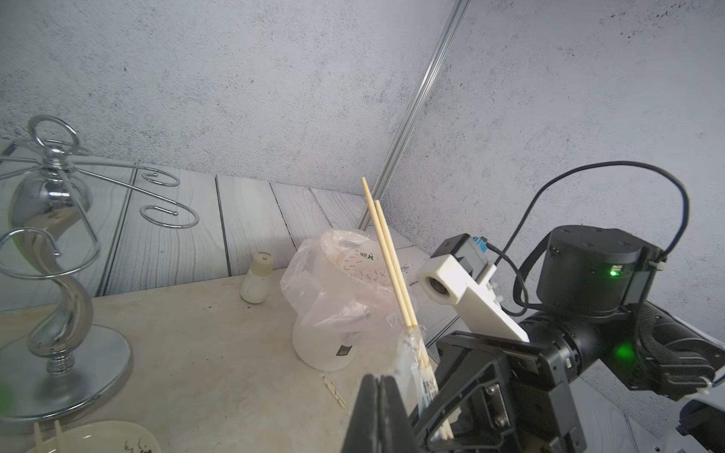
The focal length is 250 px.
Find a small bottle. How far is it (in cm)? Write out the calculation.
Position in the image: (255, 282)
Edge pixels: (251, 303), (262, 252)
Span in the image = sqrt((262 - 251)**2 + (303 - 252)**2) = 52 px
Physical span ~ 12.1 cm
Distance = focal length * physical span / span in the image = 250 * 12.1 / 52 = 58.2 cm
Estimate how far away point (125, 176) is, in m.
0.421
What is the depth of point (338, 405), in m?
0.504
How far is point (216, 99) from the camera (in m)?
0.457
